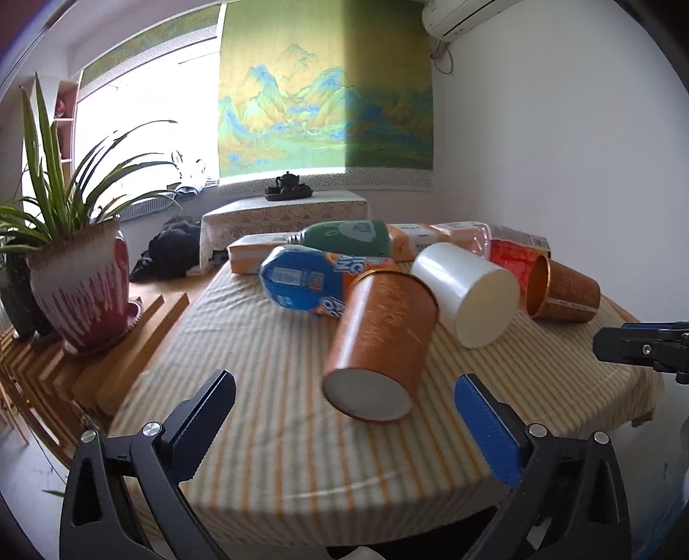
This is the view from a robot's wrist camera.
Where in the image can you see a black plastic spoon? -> There isn't a black plastic spoon in this view.
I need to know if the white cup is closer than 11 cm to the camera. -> No
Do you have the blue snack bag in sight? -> Yes
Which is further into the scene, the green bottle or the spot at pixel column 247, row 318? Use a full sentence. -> Comparing how far the green bottle and the spot at pixel column 247, row 318 are from the camera, the farther is the green bottle.
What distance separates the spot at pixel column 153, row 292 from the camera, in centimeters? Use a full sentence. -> The camera sees the spot at pixel column 153, row 292 at a depth of 102 cm.
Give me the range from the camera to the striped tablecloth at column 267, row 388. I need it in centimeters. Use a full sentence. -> In this image, the depth of the striped tablecloth at column 267, row 388 is roughly 17 cm.
